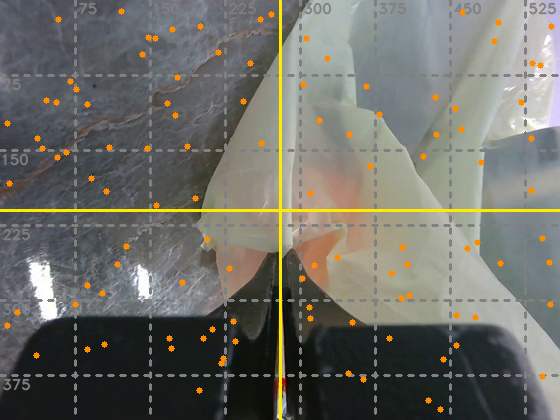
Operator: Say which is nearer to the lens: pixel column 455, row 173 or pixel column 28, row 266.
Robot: Pixel column 28, row 266
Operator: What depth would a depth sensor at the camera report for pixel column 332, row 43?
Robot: 17 centimetres
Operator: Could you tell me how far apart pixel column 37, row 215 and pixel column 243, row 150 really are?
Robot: 8 centimetres
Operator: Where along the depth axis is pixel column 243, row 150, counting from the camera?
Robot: 15 centimetres
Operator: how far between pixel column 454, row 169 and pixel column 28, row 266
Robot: 22 centimetres
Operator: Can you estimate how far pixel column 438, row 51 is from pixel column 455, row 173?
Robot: 8 centimetres
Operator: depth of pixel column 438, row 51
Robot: 21 centimetres
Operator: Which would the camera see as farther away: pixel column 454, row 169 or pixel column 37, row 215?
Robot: Pixel column 454, row 169
